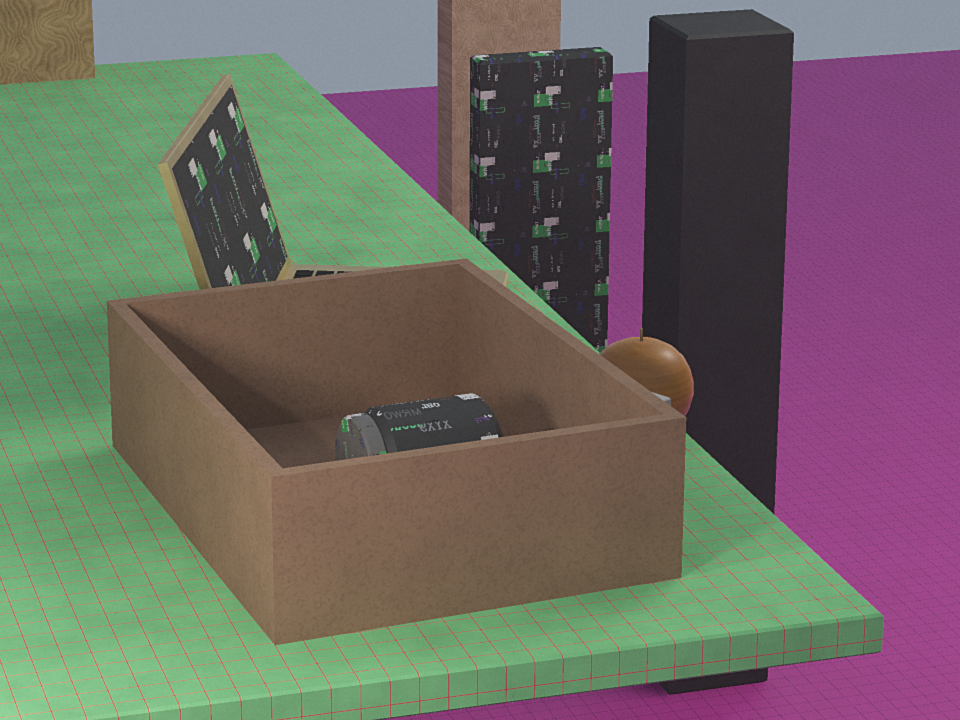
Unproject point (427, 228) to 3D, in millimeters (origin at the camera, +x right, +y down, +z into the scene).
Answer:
(-52, -130, 2806)

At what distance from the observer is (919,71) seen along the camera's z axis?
6.885 meters

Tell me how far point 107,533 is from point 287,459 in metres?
0.187

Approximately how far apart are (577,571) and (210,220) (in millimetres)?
590

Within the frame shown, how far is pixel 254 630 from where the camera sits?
1.908 meters

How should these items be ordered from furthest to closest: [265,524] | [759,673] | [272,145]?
[759,673] > [272,145] > [265,524]

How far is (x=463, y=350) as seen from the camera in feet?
7.555

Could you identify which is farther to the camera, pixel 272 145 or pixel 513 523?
pixel 272 145

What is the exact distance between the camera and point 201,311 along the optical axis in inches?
87.24

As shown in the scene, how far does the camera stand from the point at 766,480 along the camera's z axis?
356.8 centimetres

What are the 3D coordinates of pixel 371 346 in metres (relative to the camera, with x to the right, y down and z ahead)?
(-0.087, -0.011, 2.282)

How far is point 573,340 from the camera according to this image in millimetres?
2109

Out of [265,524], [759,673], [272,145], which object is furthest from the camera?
[759,673]

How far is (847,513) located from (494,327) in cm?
206.3

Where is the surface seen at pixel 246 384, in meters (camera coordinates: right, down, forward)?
(-0.185, 0.019, 2.250)

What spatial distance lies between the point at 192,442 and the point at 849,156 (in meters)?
4.268

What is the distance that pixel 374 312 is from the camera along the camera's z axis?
2.274 metres

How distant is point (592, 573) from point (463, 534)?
0.106 m

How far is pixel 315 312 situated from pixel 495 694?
0.486m

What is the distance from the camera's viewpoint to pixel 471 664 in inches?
73.19

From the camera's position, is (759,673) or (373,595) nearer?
(373,595)

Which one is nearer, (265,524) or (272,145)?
(265,524)

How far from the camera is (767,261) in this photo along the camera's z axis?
3471 millimetres
